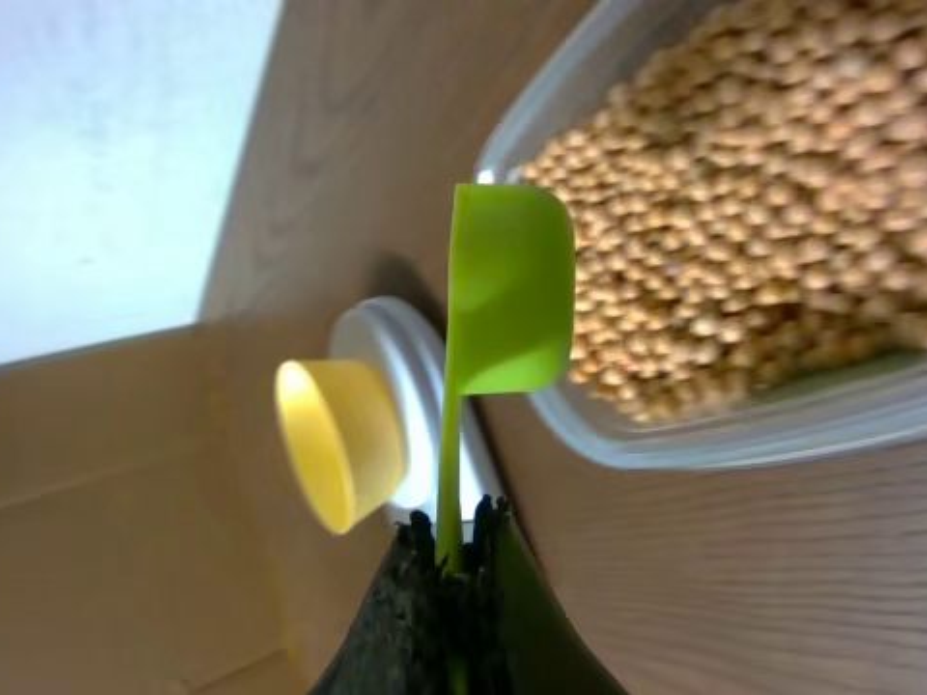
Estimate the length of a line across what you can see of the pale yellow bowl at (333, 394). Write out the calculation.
True size ~ 9.9 cm
Opposite edges: (320, 361), (368, 514)
Apparent size = sqrt((368 - 320)**2 + (514 - 361)**2) = 160 px
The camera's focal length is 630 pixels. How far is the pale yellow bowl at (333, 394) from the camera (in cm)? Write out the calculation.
Distance = focal length * true size / apparent size = 630 * 9.9 / 160 = 39.0 cm
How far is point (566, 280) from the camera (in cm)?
11.9
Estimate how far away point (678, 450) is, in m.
0.17
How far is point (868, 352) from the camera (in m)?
0.15
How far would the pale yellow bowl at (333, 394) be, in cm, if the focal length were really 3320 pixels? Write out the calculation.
Distance = focal length * true size / apparent size = 3320 * 9.9 / 160 = 205.4 cm
